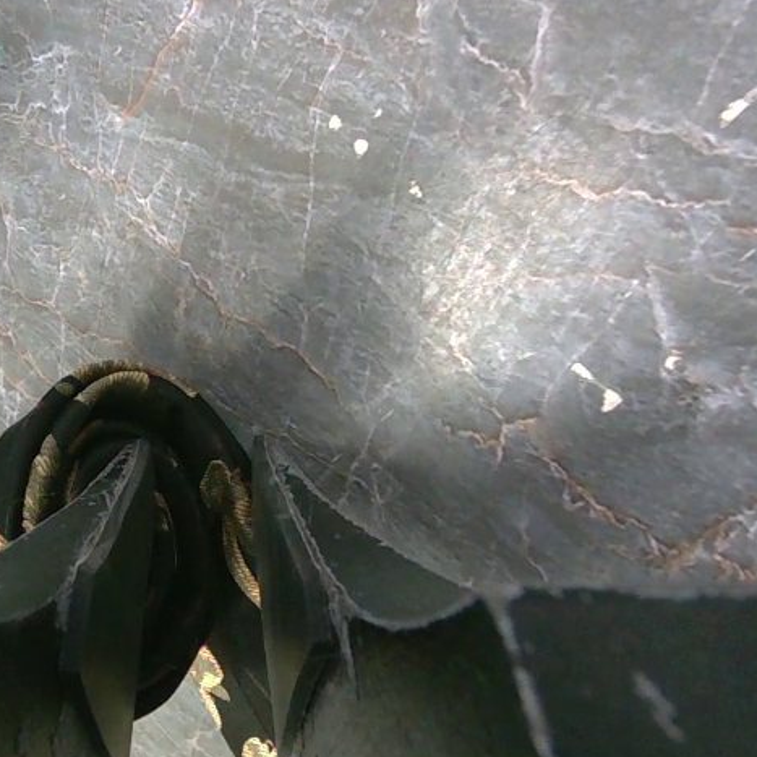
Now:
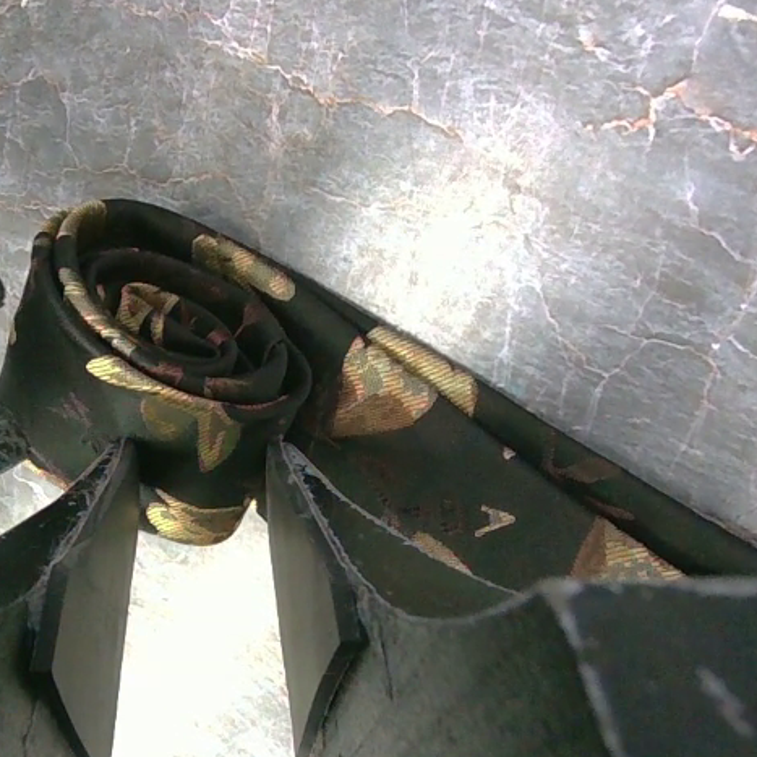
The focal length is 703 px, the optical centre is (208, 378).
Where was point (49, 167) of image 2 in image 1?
out of view
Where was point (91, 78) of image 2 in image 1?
[30, 211]
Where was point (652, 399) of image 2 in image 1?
hidden
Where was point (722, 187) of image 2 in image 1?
[552, 528]
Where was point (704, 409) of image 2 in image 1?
hidden
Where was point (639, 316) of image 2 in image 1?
hidden
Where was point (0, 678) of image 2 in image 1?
on the gripper
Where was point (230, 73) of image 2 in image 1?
[148, 254]
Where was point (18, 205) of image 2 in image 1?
out of view
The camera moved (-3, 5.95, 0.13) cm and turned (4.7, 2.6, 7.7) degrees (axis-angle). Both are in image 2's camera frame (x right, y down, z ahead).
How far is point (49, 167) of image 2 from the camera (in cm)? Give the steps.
Match in image 1: out of view, so can't triangulate
Depth ≈ 20.6 cm
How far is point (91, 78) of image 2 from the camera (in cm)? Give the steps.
Match in image 1: (30, 211)
Lens distortion: small
Corrected for the turn = (30, 211) rotated by (-4.7, -2.6, -7.7) degrees = (-18, 296)
Disparity in y = 296 − 78 = 218 px
Pixels from centre = 296 − 378 = -82 px
Depth = (focal length × move down − pixels from centre × move ahead) / disparity = (703 × 5.95 − (-82) × 0.13) / 218 = (4182.85 − (-10.66)) / 218 = 4193.51 / 218 = 19.2 cm
